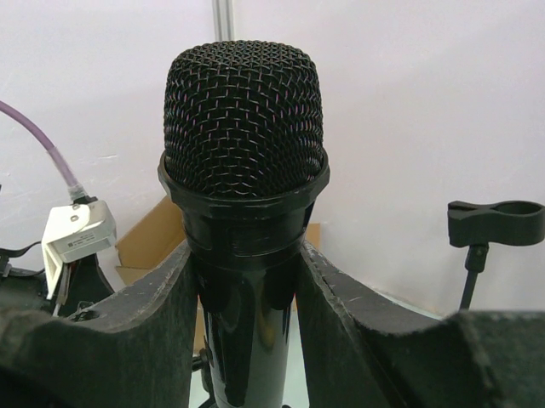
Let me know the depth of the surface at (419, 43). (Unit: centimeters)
62 centimeters
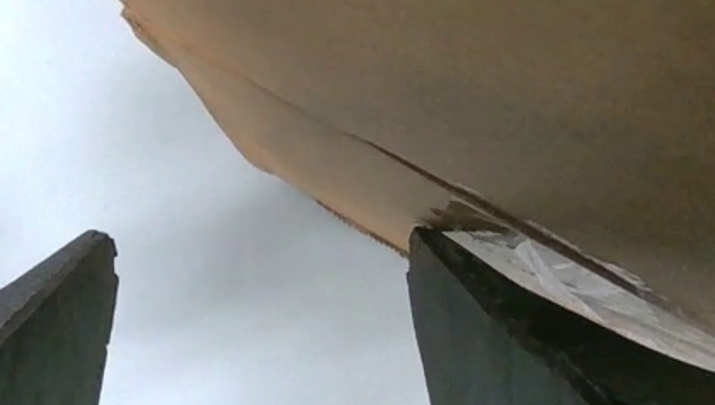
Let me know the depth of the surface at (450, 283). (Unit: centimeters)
12 centimeters
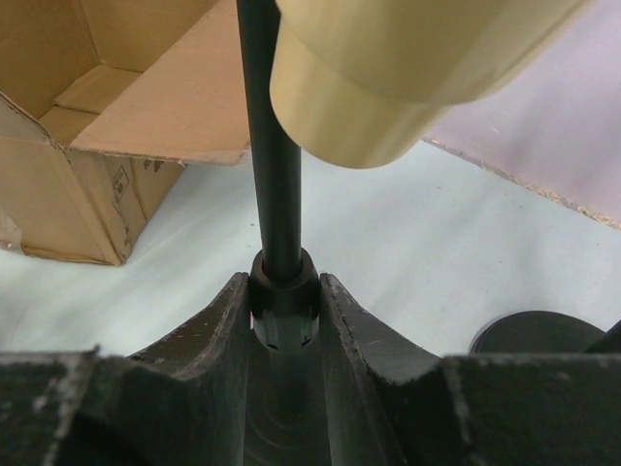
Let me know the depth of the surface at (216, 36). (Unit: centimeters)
31 centimeters
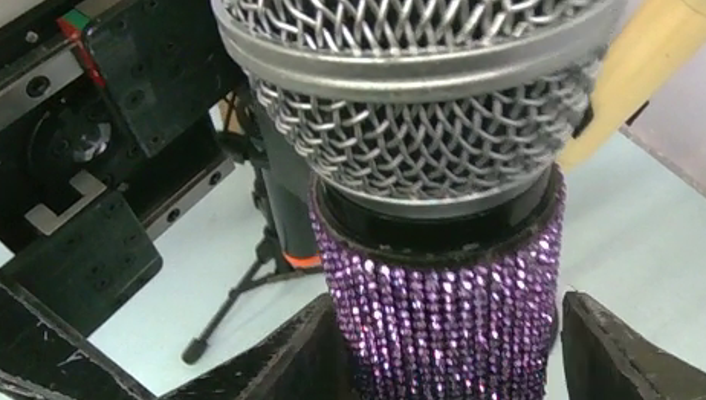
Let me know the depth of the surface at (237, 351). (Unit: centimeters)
57 centimeters
